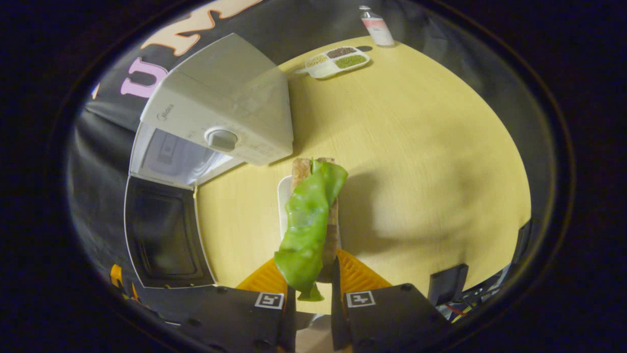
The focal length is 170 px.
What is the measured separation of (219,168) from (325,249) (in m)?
0.346

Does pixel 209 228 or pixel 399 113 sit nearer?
pixel 399 113

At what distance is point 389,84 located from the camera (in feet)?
0.751

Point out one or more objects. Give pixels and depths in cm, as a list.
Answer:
- divided dish (338,62): 28.9 cm
- white microwave (224,113): 14.6 cm
- pale wooden table (431,148): 17.7 cm

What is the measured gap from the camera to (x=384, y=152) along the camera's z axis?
0.211 m

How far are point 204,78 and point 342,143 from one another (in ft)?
0.718

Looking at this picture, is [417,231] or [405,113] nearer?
[417,231]

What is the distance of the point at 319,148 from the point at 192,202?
1.449 ft

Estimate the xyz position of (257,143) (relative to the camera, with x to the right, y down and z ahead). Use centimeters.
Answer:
(-7.9, -5.4, 21.5)

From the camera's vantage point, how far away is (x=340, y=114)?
0.262 metres

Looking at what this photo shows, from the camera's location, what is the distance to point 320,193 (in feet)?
0.357

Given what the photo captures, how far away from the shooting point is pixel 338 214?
218mm

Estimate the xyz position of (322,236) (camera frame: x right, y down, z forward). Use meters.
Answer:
(0.006, 0.044, 0.097)

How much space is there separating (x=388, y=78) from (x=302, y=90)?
0.636ft

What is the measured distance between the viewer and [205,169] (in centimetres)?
35.2

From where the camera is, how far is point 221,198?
0.362m

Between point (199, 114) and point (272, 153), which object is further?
point (272, 153)

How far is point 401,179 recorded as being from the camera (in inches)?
7.50
